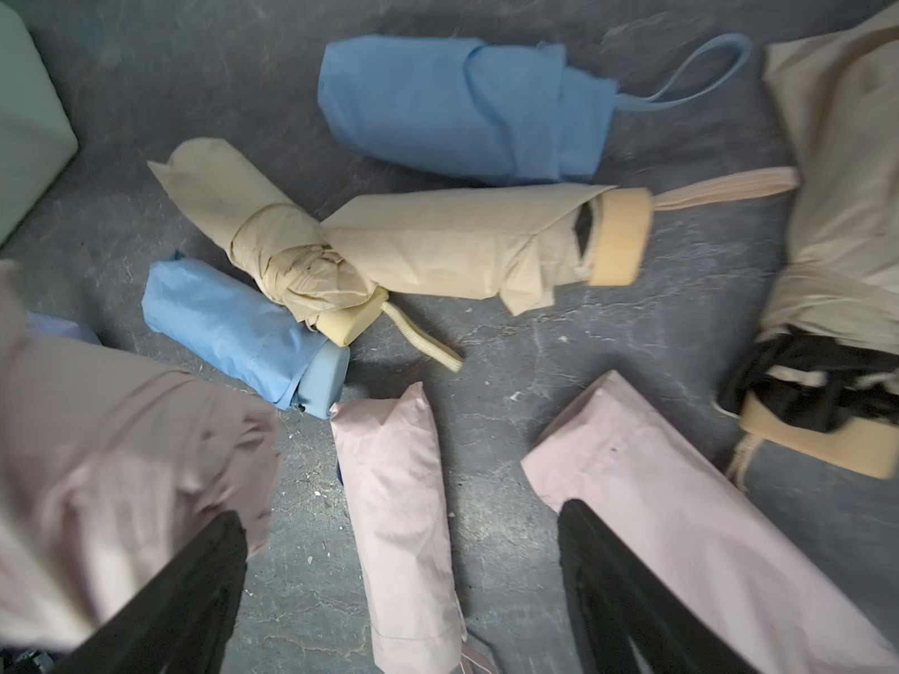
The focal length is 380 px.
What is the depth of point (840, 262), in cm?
17.0
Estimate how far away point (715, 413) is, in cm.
22.7
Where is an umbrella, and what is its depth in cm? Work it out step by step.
Position in the image: (831, 382)
Edges: (829, 34), (829, 461)
Apparent size = 461 - 34 = 427 px
Real size ≈ 19.3 cm
Depth = focal length * real size / apparent size = 380 * 19.3 / 427 = 17.2 cm
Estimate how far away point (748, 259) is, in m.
0.217
